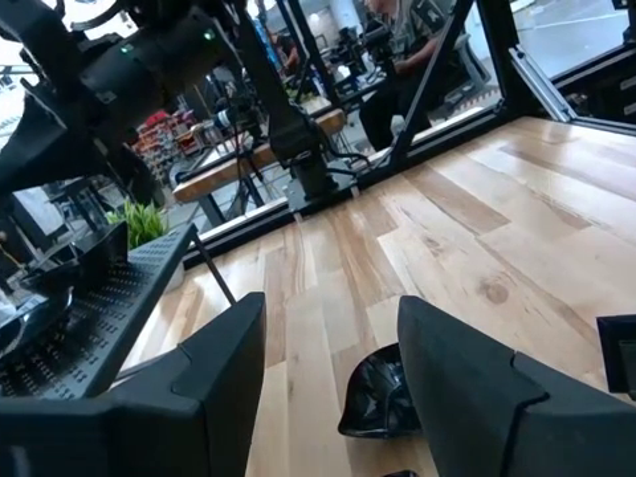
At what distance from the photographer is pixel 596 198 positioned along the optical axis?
0.42 metres

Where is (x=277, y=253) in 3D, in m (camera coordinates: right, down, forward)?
(-0.061, 0.023, 0.635)

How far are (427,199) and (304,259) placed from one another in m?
0.18

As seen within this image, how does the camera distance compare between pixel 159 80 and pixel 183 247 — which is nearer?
pixel 159 80

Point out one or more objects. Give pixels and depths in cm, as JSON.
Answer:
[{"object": "plate", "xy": [382, 395], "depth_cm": 30.1}]

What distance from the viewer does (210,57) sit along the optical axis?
35.3cm

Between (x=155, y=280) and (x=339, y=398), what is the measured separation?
0.19 metres

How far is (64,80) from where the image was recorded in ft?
0.92

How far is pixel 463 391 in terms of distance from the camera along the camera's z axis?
0.07 m

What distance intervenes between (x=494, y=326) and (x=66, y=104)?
0.35m

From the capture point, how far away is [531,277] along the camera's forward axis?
1.178 ft

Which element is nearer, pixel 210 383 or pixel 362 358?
pixel 210 383

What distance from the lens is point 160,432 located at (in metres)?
0.04

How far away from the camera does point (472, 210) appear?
50.2cm

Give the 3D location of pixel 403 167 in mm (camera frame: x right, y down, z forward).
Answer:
(144, -120, 733)

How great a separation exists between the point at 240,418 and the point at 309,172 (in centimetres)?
68.3

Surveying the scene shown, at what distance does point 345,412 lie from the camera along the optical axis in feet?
0.97

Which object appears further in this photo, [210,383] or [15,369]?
[15,369]
